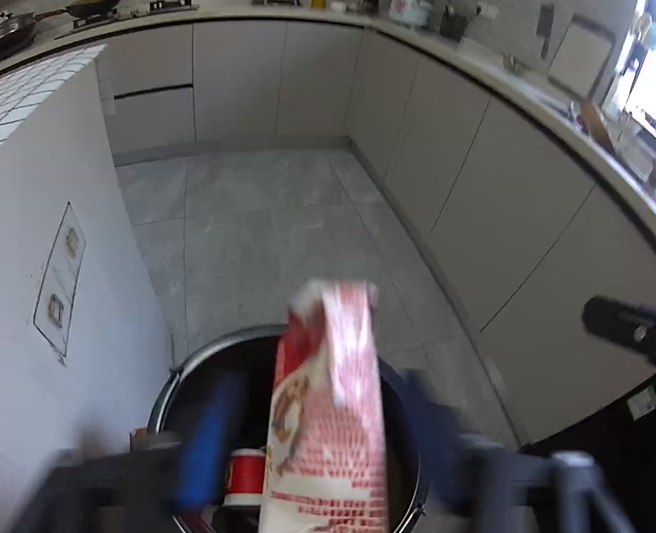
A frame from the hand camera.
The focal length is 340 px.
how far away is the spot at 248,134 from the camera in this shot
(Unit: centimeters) 172.2 cm
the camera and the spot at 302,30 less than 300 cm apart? yep
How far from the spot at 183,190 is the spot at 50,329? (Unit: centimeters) 136.6 cm
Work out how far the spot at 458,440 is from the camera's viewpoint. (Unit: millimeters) 75 mm
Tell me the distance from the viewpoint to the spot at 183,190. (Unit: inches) 58.5 in
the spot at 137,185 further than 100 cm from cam yep
